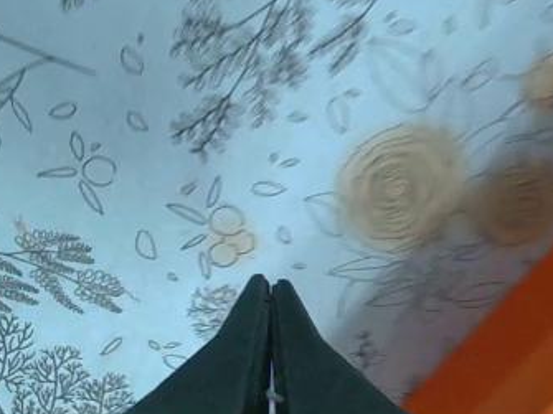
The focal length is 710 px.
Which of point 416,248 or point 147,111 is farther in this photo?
point 416,248

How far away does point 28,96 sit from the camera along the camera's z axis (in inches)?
6.75

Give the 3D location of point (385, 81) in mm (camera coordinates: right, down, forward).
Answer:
(30, -34, 192)

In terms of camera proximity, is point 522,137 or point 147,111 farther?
point 522,137

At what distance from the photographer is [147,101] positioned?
0.179 m

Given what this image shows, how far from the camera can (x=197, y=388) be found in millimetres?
89

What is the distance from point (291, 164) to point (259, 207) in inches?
0.58

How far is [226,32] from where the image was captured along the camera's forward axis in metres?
0.178

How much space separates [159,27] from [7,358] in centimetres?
9.8

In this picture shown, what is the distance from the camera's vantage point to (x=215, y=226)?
0.195m

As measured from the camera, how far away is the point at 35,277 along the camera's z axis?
187 mm

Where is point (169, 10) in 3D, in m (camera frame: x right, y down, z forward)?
(-0.026, -0.048, 0.173)

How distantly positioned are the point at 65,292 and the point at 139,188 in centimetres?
3.5

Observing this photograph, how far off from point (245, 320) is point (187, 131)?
0.253ft

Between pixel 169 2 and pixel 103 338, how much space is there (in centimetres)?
9.3

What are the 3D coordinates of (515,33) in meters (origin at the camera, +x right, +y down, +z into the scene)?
(0.067, -0.049, 0.197)

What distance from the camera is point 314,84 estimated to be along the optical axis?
0.188 m

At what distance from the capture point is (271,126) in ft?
0.620

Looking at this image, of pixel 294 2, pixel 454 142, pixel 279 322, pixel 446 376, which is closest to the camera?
pixel 279 322

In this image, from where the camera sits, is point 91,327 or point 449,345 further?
point 449,345

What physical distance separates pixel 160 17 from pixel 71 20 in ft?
0.069

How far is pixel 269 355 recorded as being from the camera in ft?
0.350

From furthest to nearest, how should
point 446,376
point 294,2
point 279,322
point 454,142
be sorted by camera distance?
point 446,376, point 454,142, point 294,2, point 279,322
